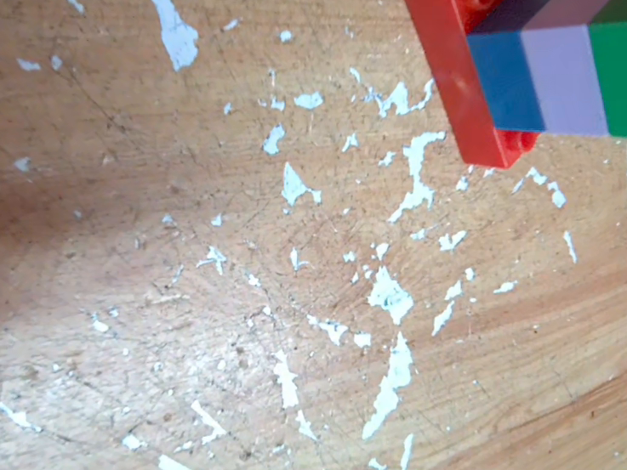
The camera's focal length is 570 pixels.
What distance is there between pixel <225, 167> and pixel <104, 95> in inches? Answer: Approximately 1.4 inches.
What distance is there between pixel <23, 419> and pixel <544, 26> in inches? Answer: Approximately 6.5 inches.
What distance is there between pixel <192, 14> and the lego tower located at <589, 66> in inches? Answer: Approximately 4.0 inches.
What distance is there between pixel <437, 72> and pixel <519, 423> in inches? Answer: Approximately 6.5 inches.
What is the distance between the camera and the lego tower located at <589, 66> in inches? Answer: Approximately 6.1 inches.
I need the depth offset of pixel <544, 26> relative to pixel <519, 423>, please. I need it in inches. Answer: Approximately -4.5 inches.
